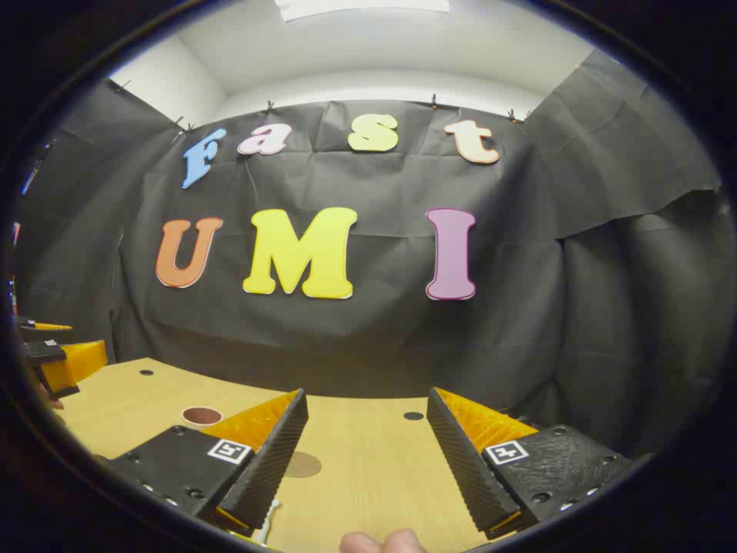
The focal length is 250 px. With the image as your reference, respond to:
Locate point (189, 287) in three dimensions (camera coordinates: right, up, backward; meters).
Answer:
(-0.617, -0.038, -0.682)

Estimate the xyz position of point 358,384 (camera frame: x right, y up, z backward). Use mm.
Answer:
(-32, -363, -668)

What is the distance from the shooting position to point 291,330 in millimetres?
664

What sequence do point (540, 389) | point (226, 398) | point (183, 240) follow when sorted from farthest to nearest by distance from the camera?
point (183, 240), point (540, 389), point (226, 398)

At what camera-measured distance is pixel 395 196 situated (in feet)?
2.473

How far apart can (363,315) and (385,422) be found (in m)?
0.338

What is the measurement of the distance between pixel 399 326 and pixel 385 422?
303 millimetres

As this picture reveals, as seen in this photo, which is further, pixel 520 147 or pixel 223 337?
pixel 520 147

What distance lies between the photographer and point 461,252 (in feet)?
2.260

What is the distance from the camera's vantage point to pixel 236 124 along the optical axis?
0.863 meters

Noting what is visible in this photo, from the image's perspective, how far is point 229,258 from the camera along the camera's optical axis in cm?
71.2

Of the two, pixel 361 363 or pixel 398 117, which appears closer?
pixel 361 363

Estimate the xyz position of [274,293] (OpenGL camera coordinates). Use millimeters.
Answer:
(-278, -57, -689)

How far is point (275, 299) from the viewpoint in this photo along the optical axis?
0.685 m

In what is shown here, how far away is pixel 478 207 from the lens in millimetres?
724

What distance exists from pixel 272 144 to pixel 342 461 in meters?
1.182

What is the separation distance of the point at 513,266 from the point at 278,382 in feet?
2.819

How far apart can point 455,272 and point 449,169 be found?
0.441 meters

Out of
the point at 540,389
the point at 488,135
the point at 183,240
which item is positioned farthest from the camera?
the point at 488,135

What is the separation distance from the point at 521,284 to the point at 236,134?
1377mm

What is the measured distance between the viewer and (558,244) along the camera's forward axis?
0.692 m

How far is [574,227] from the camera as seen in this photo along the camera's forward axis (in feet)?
2.047

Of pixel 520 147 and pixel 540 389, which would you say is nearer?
pixel 540 389
